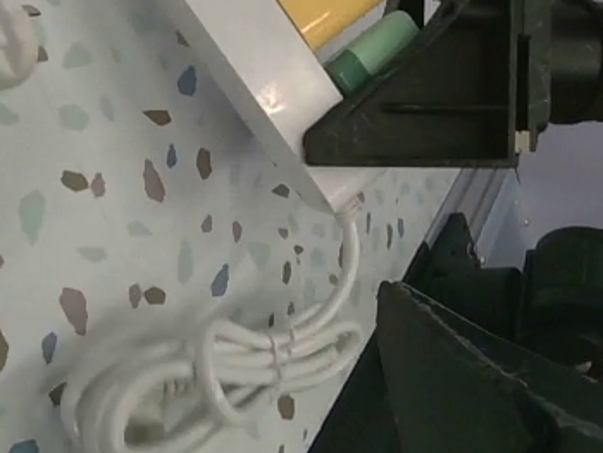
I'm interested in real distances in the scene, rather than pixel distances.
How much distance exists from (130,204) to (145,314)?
50 mm

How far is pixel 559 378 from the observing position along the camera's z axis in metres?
0.099

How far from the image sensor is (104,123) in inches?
11.11

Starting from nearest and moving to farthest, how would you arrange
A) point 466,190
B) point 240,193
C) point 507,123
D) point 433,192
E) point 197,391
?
point 507,123, point 197,391, point 240,193, point 433,192, point 466,190

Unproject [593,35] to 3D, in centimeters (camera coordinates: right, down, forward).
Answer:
(12.5, -8.3, 30.2)

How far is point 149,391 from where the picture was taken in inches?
10.87

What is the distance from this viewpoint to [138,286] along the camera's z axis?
29.4cm

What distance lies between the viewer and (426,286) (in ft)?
1.769

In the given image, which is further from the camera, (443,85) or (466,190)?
(466,190)

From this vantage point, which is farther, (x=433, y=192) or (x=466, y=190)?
(x=466, y=190)

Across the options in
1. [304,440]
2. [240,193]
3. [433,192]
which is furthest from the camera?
[433,192]

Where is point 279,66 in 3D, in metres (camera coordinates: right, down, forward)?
(-0.009, -0.064, 0.264)

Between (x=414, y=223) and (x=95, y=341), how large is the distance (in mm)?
339

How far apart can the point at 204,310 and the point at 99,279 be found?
0.070 meters

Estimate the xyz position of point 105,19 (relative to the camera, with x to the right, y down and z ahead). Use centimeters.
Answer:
(-8.7, -9.2, 28.7)

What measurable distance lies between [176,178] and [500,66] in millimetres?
152

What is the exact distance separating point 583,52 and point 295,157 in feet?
0.442

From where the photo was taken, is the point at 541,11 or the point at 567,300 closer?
the point at 541,11

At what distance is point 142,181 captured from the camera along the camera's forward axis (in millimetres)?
300

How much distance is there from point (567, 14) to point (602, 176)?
505 mm

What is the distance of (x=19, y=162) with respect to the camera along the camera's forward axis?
9.64 inches

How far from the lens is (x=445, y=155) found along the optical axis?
0.278 metres

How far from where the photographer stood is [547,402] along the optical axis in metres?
0.089
